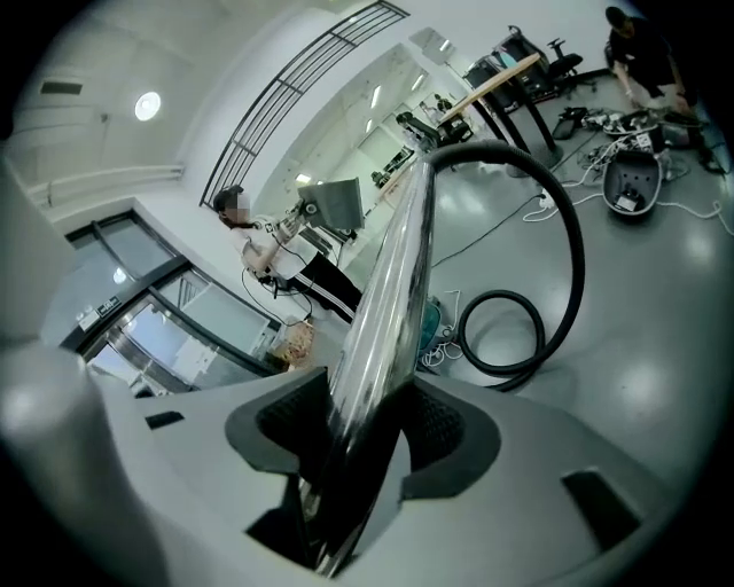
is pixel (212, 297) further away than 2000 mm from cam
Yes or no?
Yes
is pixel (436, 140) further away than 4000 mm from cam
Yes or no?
No
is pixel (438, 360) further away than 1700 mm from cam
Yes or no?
No
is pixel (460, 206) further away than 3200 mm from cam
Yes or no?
No
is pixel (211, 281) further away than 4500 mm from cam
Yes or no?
No
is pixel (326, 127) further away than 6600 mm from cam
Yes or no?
No
